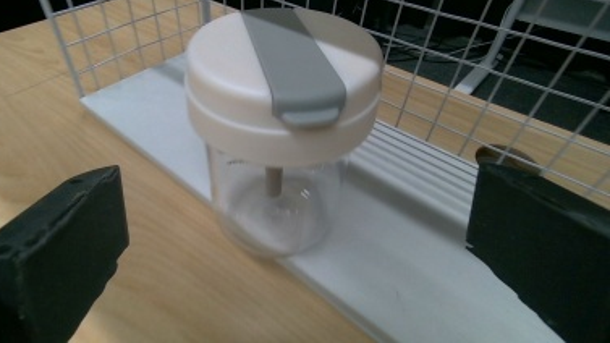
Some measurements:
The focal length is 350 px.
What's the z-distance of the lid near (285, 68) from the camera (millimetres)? Around 126 mm.
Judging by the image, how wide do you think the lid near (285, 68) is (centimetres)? Around 7.2 cm.
